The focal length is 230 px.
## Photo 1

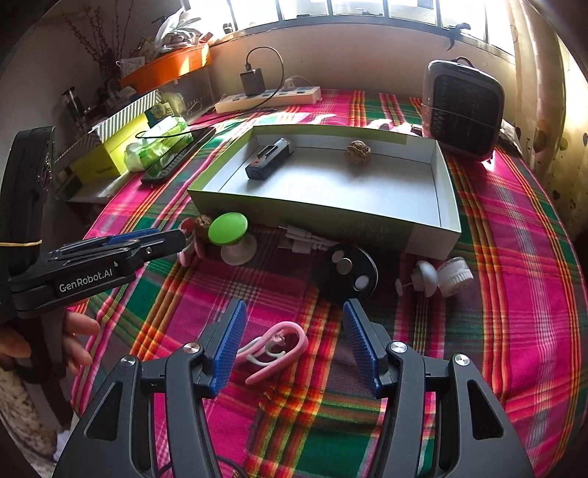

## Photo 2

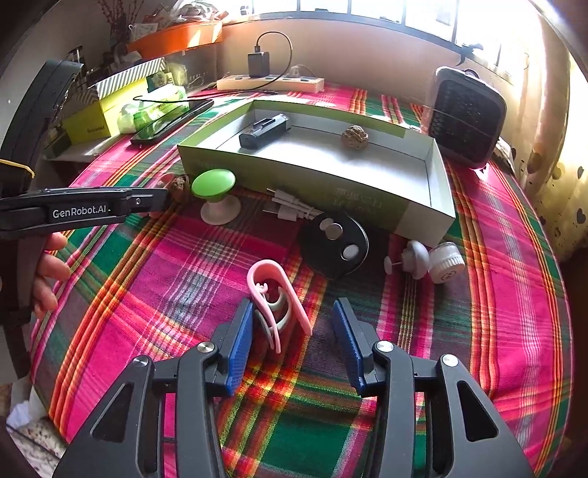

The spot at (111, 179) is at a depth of 21.7cm.
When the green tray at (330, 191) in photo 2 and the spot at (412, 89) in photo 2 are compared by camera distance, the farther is the spot at (412, 89) in photo 2.
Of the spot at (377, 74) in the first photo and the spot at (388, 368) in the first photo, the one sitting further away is the spot at (377, 74) in the first photo.
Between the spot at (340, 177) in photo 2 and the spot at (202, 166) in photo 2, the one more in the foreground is the spot at (340, 177) in photo 2.
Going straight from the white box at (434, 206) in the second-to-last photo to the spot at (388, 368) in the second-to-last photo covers 17.6cm.
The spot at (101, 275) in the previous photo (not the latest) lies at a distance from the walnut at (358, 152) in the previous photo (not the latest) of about 24.2cm.
